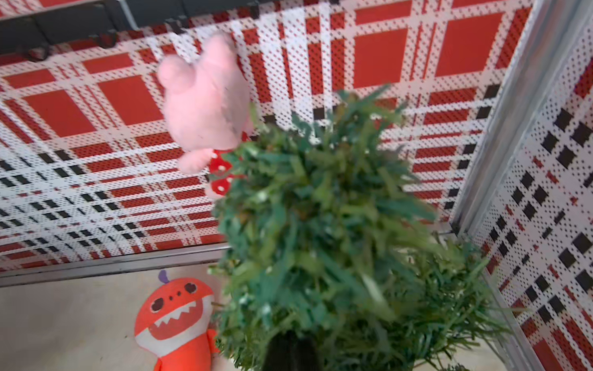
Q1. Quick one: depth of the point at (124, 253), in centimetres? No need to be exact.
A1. Depth: 67 centimetres.

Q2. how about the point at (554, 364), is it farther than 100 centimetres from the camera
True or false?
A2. false

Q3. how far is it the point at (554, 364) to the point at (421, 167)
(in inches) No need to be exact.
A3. Best guess: 13 inches.

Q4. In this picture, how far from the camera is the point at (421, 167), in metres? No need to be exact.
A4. The depth is 0.51 metres.

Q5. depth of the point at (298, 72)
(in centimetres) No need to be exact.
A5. 39 centimetres from the camera.

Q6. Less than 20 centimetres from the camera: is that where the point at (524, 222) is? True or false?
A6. false

